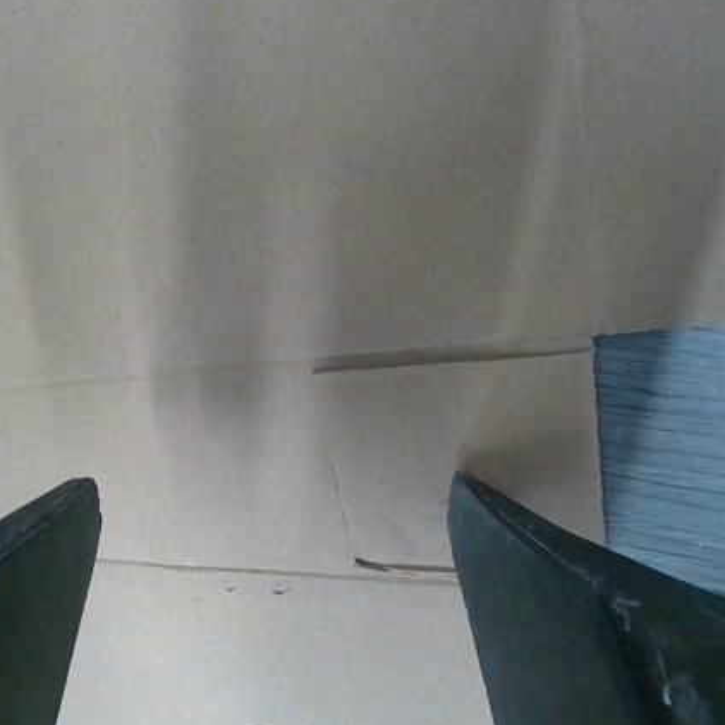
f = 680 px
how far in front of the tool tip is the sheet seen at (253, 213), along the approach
About 3.6 centimetres.

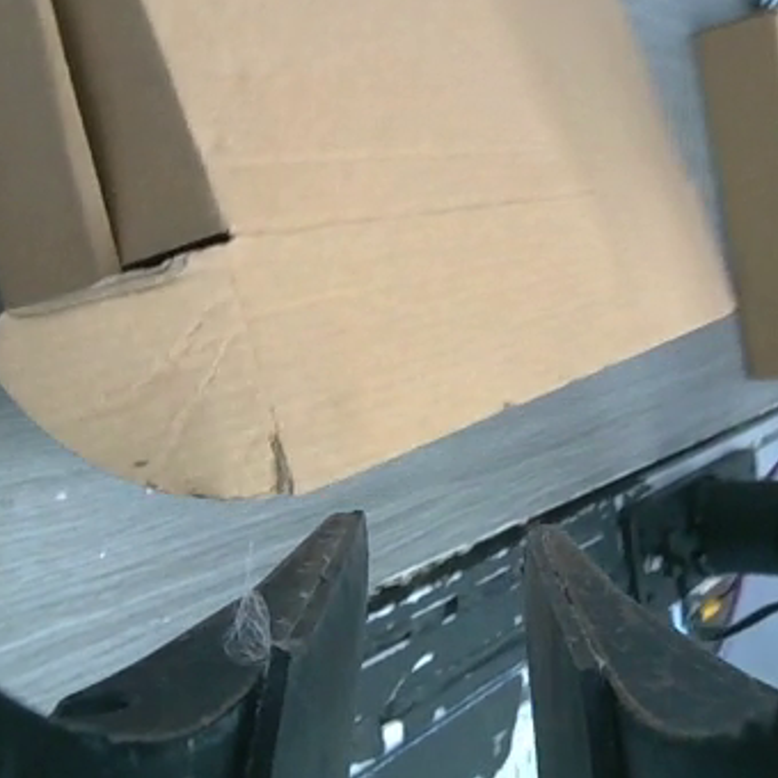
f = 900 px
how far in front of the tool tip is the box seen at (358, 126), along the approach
About 12.9 centimetres.

